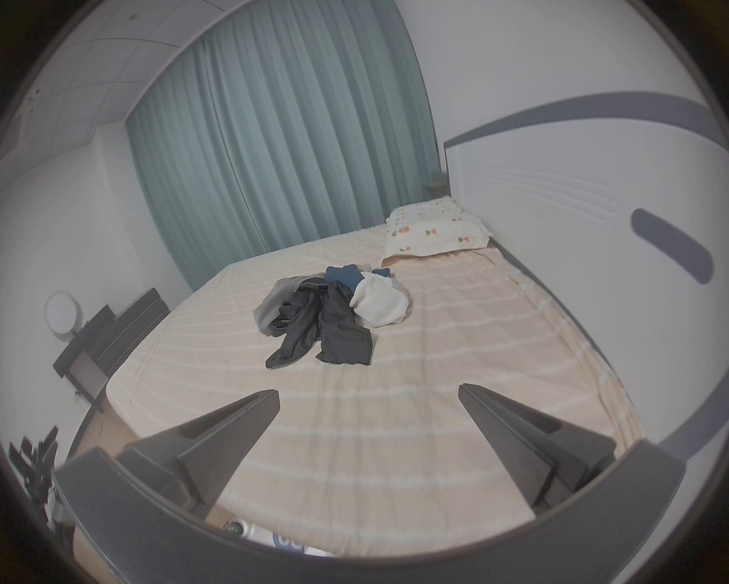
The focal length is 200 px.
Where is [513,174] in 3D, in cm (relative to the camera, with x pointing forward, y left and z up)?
(43.0, -43.4, 34.1)

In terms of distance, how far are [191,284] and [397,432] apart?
3.243 m

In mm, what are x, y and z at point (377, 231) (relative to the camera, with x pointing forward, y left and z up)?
(1186, -86, 374)

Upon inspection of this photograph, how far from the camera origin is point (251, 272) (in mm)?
1196

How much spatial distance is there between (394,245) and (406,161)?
105.8 cm

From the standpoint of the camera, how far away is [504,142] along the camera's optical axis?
415 mm

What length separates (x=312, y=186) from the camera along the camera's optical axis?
4.869 ft

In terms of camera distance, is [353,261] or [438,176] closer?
[353,261]

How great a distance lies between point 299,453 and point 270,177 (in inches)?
73.33

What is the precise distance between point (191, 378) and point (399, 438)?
0.664 meters

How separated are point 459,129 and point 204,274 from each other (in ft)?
9.728

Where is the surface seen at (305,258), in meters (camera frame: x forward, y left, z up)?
(1.115, 0.343, 0.198)

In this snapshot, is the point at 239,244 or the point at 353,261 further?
the point at 239,244

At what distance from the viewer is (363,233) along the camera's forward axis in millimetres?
1241

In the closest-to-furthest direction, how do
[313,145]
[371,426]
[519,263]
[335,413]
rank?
1. [371,426]
2. [335,413]
3. [519,263]
4. [313,145]

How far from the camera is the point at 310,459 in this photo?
261mm

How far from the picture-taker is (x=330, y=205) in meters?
1.561

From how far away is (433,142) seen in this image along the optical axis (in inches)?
48.54

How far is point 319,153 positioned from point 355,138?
301 millimetres

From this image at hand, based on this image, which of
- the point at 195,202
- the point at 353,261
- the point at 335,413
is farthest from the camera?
the point at 195,202

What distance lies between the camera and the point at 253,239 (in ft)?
5.854

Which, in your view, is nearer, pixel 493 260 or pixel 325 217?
pixel 493 260

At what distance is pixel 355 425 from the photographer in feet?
0.988
